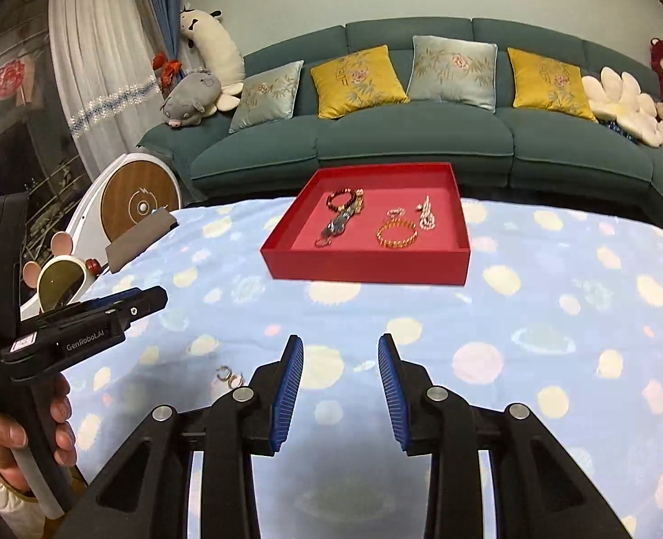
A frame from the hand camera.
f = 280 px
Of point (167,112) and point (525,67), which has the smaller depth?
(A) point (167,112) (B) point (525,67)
B
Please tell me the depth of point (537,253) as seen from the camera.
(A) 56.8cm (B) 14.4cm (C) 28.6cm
C
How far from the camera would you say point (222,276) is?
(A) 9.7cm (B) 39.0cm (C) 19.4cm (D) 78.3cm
B
